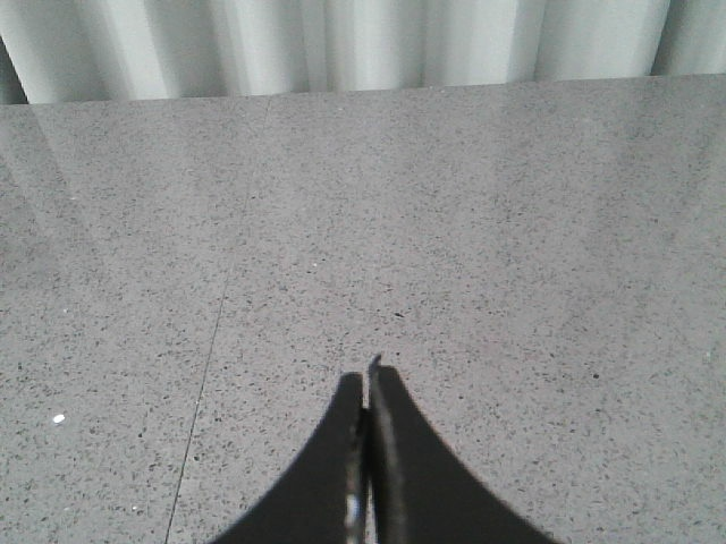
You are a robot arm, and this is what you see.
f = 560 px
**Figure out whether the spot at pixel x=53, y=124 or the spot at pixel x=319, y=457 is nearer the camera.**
spot at pixel x=319, y=457

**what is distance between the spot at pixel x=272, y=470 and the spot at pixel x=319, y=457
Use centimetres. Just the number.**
23.5

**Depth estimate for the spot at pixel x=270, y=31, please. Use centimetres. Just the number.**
60.2

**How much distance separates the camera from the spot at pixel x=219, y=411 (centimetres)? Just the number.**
32.5

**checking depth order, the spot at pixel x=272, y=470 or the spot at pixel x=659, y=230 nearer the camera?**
spot at pixel x=272, y=470

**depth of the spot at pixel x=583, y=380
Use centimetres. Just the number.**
33.3

